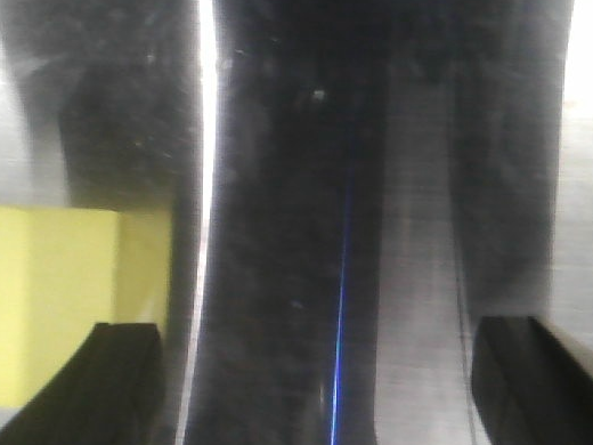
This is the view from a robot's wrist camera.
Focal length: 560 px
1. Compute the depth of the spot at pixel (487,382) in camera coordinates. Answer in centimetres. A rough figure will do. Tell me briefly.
Maybe 10 cm.
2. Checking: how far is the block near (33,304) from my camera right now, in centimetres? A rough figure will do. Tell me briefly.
Close to 17 cm.
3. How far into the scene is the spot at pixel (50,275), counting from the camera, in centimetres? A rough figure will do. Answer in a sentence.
I'd say 18 cm.
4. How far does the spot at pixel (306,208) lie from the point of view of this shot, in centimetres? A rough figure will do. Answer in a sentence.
It's roughly 20 cm from the lens.
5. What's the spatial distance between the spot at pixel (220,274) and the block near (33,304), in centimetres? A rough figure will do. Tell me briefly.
Looks like 6 cm.
